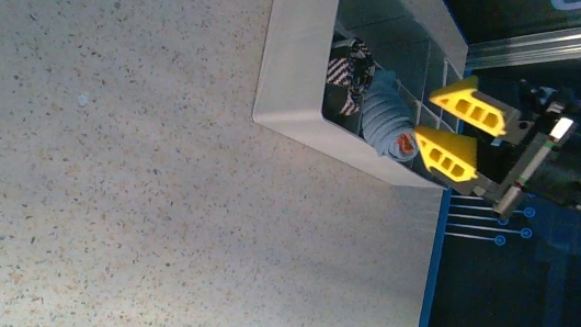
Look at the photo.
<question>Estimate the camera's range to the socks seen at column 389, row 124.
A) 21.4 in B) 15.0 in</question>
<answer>B</answer>
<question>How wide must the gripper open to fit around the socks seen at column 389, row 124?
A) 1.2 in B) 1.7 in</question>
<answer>B</answer>
